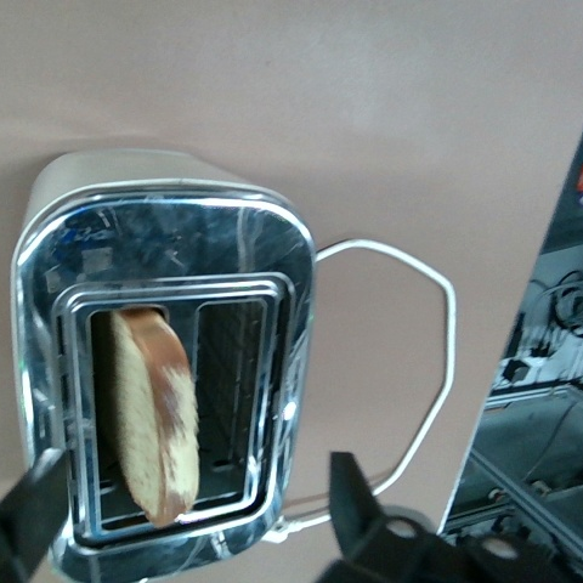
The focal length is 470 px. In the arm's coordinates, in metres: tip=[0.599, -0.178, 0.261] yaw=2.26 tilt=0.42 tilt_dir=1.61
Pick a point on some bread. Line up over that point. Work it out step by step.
Bread: at (152, 400)
Going straight down, the gripper lands at: (174, 397)
Error right in the image ≈ -0.008 m
Error up in the image ≈ -0.002 m
Image right, in the arm's axes = (cos(yaw), sin(yaw)) = (cos(2.26), sin(2.26)) = (-0.636, 0.772)
Image up, in the arm's axes = (-sin(yaw), cos(yaw)) = (-0.772, -0.636)
Move = error right × image right + error up × image up = -0.008 × (-0.636, 0.772) + (-0.002) × (-0.772, -0.636) = (0.007, -0.005) m
Target = tip + move = (0.599, -0.178) + (0.007, -0.005) = (0.606, -0.183) m
Length of the move = √(0.007² + (-0.005)²) = 0.009 m
Lined up before moving (within 0.02 m)? 0.009 < 0.02, so yes
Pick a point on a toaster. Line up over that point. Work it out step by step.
Toaster: at (163, 231)
Going straight down, the gripper lands at: (174, 397)
Error right in the image ≈ 0.007 m, ignoring height (the point only appears left of the landing spot because of the viewpoint)
Error up in the image ≈ 0.065 m
Image right, in the arm's axes = (cos(yaw), sin(yaw)) = (cos(2.26), sin(2.26)) = (-0.636, 0.772)
Image up, in the arm's axes = (-sin(yaw), cos(yaw)) = (-0.772, -0.636)
Move = error right × image right + error up × image up = 0.007 × (-0.636, 0.772) + 0.065 × (-0.772, -0.636) = (-0.055, -0.036) m
Target = tip + move = (0.599, -0.178) + (-0.055, -0.036) = (0.544, -0.214) m
Length of the move = √((-0.055)² + (-0.036)²) = 0.066 m
Lined up before moving (within 0.02 m)? 0.066 ≥ 0.02, so no
